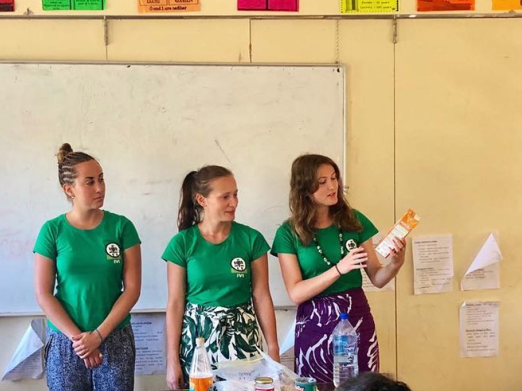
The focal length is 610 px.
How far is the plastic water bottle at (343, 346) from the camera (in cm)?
243.6
